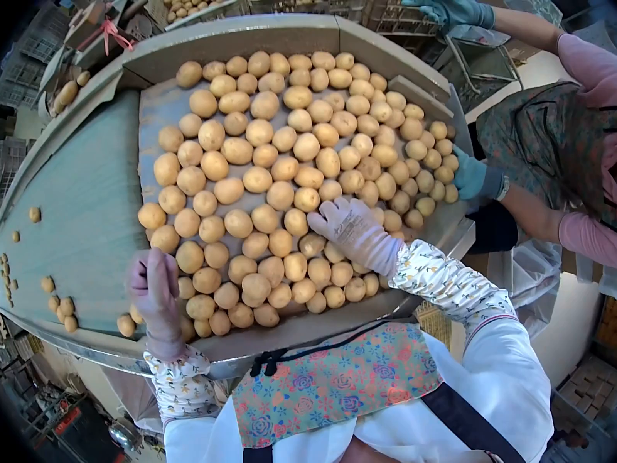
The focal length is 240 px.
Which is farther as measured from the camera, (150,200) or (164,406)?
(150,200)

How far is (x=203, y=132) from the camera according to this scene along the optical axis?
336 mm

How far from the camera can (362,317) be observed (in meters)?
0.393

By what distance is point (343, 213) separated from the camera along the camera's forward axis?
35.3cm

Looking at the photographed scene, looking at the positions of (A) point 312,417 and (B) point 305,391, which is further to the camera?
(B) point 305,391

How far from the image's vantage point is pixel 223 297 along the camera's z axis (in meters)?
0.376

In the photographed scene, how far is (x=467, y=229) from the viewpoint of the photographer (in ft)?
1.367

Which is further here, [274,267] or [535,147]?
[535,147]

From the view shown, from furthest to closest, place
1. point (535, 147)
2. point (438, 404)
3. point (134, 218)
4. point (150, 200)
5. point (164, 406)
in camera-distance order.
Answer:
point (535, 147)
point (150, 200)
point (134, 218)
point (164, 406)
point (438, 404)

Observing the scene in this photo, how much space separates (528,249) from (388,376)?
3.821ft

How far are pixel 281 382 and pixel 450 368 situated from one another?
0.194 m

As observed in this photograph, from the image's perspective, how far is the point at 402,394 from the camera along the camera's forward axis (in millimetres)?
181

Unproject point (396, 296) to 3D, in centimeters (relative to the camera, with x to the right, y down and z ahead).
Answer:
(17.8, 13.1, 44.8)

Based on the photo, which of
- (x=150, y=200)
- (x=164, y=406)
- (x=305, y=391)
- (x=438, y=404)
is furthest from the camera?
(x=150, y=200)

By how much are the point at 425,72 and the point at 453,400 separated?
532 mm

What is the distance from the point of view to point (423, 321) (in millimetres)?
1111

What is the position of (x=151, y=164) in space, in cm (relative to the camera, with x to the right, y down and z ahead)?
(-29.4, -12.3, 36.0)

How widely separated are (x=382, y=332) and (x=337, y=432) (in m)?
0.145

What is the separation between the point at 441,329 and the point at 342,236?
1186 millimetres

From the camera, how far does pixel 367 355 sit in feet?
0.805

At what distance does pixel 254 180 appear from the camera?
36.1 centimetres

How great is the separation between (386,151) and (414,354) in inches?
14.12

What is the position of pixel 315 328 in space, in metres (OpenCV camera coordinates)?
(0.010, 0.165, 0.383)
